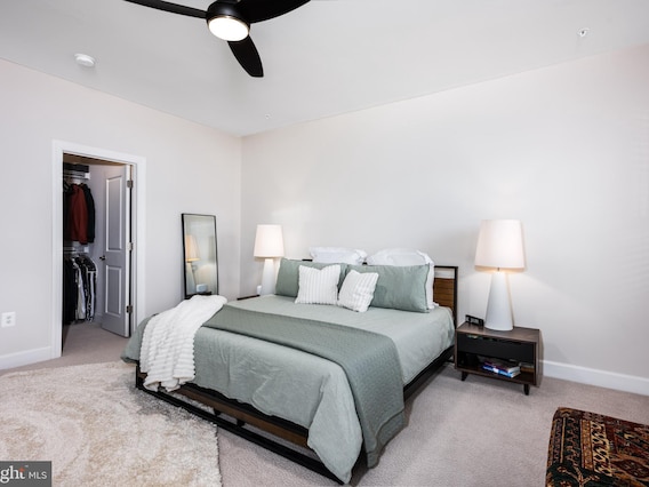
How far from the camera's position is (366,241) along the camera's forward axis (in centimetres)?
410

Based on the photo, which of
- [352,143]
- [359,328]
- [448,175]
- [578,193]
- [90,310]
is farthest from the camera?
[90,310]

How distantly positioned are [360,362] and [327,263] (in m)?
1.91

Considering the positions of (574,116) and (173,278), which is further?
(173,278)

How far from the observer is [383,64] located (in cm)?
307

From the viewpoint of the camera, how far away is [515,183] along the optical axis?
3172 millimetres

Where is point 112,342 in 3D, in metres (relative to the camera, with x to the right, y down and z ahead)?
(-2.44, 1.14, 4.17)

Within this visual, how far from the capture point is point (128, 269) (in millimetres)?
4344

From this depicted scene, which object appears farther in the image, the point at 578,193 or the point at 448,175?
the point at 448,175

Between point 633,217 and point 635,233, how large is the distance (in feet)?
0.42

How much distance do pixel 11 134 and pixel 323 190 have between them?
122 inches

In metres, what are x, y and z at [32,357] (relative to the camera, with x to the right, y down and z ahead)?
(-2.79, 1.09, 3.49)

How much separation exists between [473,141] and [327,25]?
176 centimetres

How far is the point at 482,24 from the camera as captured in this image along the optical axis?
2.47 meters

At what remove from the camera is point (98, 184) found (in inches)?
199

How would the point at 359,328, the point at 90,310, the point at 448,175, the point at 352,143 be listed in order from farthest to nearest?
the point at 90,310 → the point at 352,143 → the point at 448,175 → the point at 359,328

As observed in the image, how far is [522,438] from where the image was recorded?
6.94ft

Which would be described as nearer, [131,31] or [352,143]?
[131,31]

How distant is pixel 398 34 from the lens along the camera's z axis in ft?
8.62

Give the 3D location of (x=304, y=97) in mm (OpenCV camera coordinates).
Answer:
(-212, -1583, 3844)

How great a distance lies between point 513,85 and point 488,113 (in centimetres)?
31

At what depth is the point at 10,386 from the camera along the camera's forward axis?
114 inches

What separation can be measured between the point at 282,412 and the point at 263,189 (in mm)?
3741
